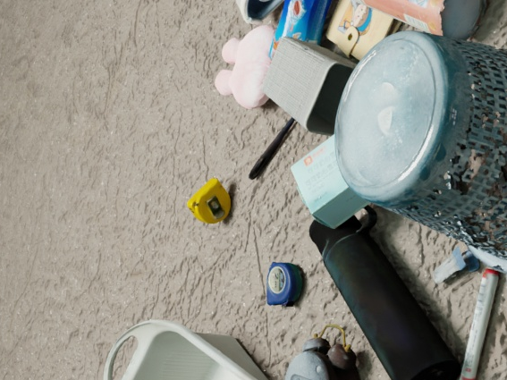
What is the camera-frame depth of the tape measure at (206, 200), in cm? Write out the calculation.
Edge pixels: (195, 218), (226, 190)
Actual size across the line of sight ~ 6.1 cm
Size in the image = sqrt((226 - 195)**2 + (218 - 190)**2) = 42 px
Focal length ~ 820 px
Depth = focal length * actual size / size in the image = 820 * 6.1 / 42 = 119.1 cm
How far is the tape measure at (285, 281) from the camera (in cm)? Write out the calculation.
Edge pixels: (285, 262), (285, 306)
Actual size across the line of sight ~ 5.6 cm
Size in the image = 306 - 262 = 44 px
Depth = focal length * actual size / size in the image = 820 * 5.6 / 44 = 104.4 cm
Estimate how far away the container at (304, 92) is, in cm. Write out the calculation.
Edge pixels: (325, 48), (299, 124)
Actual size across the line of sight ~ 9.9 cm
Size in the image = sqrt((325 - 299)**2 + (124 - 48)**2) = 80 px
Depth = focal length * actual size / size in the image = 820 * 9.9 / 80 = 101.5 cm
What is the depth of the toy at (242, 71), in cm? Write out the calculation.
Edge pixels: (257, 26), (250, 108)
Actual size across the line of sight ~ 12.0 cm
Size in the image = sqrt((257 - 250)**2 + (108 - 26)**2) = 82 px
Depth = focal length * actual size / size in the image = 820 * 12.0 / 82 = 120.0 cm
